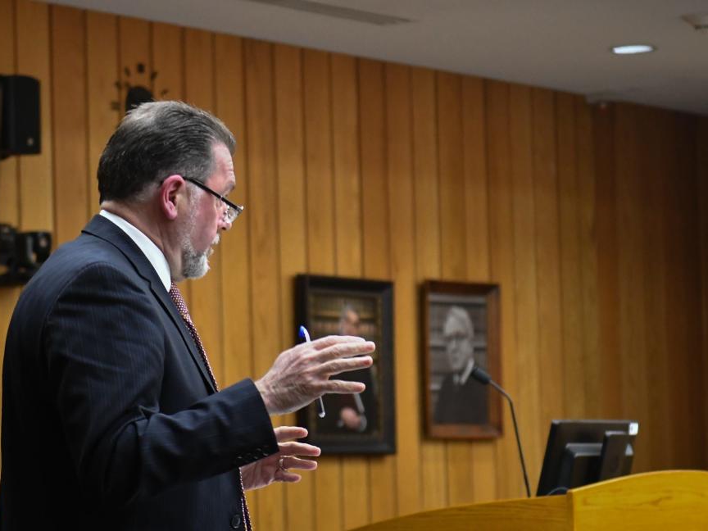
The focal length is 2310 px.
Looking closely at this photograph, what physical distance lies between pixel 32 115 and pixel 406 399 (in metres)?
3.10

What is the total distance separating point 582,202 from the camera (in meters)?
12.9

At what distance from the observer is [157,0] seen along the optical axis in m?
9.35

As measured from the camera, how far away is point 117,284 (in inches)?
149

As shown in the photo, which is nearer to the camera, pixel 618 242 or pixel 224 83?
pixel 224 83

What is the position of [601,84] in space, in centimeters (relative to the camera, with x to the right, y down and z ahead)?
(133, -97, 1242)

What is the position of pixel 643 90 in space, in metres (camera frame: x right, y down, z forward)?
(1.59, -0.96, 12.67)

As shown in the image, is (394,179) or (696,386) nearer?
(394,179)

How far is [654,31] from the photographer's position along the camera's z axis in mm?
10507

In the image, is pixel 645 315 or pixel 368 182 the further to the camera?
pixel 645 315

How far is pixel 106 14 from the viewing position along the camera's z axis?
964 centimetres

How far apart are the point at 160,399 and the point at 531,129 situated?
8.73m

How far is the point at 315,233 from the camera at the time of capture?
35.3 feet

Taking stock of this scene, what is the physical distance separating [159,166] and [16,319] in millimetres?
461

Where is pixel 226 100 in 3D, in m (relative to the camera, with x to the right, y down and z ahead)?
(-0.57, -0.73, 10.28)

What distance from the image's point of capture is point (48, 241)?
8877 millimetres

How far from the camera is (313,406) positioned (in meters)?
10.4

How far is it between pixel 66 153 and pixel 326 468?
2191 millimetres

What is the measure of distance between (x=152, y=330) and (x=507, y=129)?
340 inches

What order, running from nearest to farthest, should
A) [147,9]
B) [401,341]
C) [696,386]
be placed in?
1. [147,9]
2. [401,341]
3. [696,386]

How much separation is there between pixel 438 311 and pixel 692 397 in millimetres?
2693

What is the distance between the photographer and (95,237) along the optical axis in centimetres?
410

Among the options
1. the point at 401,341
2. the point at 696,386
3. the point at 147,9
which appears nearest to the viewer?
the point at 147,9
